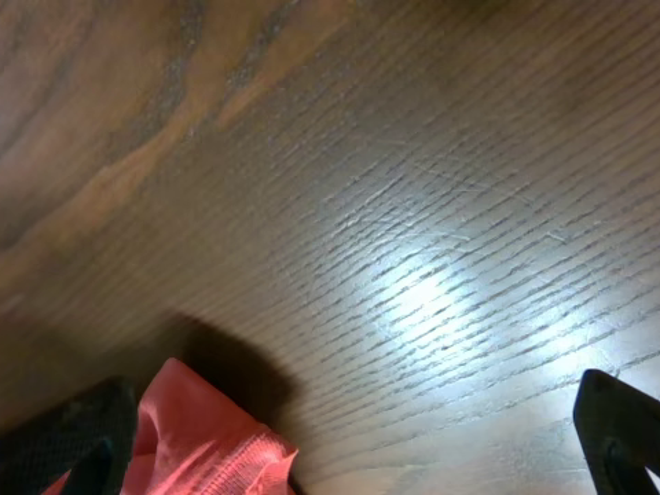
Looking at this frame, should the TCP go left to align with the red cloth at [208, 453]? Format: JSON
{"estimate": true}
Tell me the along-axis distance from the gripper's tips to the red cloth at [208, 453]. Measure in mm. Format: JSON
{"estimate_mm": 57}
